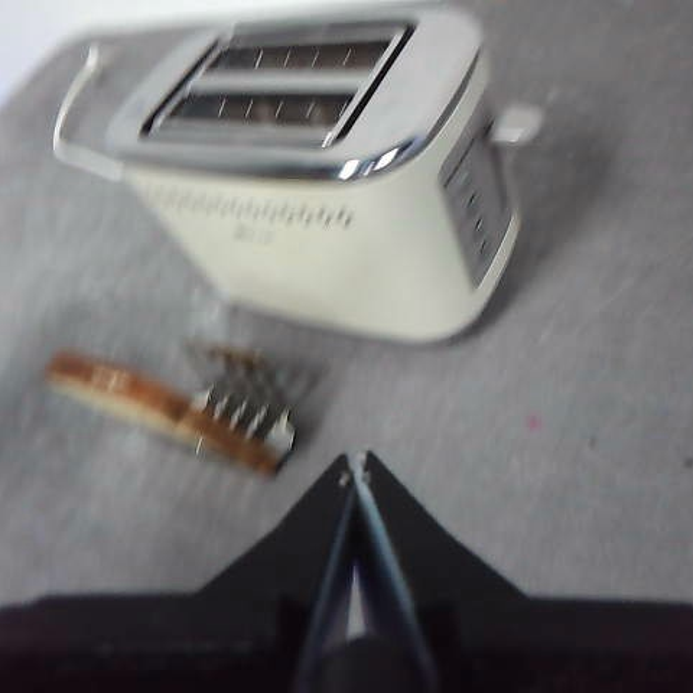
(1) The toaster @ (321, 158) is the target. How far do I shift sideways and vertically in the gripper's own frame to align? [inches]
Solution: Move the gripper 0.8 in left and 1.5 in up.
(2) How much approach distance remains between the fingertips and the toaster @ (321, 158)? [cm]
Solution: About 26.1 cm along the axis.
